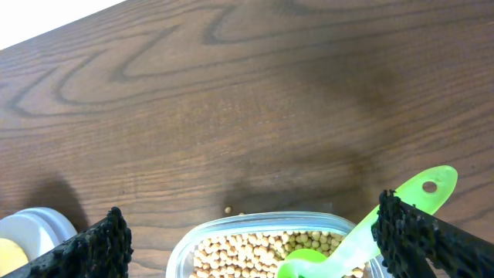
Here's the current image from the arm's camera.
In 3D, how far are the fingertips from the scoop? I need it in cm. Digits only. 10.5
